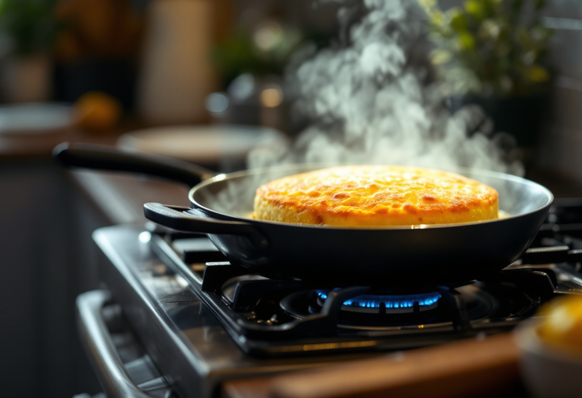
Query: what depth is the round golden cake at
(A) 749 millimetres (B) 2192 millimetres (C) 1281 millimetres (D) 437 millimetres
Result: A
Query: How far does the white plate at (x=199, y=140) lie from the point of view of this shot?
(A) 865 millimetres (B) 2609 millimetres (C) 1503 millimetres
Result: C
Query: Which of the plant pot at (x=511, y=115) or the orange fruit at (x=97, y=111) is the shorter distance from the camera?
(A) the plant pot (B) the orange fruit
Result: A
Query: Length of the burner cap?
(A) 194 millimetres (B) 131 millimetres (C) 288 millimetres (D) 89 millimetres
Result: D
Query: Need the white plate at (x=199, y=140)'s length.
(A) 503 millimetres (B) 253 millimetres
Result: B
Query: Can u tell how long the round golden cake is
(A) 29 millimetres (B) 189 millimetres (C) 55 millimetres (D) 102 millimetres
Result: B
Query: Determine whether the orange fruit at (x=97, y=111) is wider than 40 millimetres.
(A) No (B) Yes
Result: B
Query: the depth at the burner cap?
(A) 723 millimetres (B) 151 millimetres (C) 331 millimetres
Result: A
